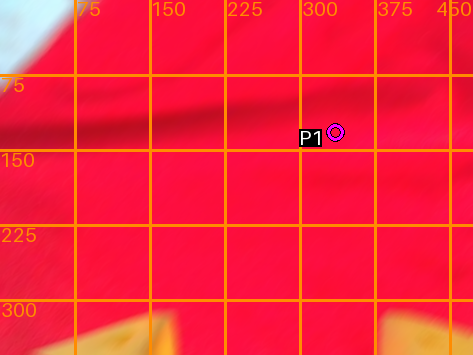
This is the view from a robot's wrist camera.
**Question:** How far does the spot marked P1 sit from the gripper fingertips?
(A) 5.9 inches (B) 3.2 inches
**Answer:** A

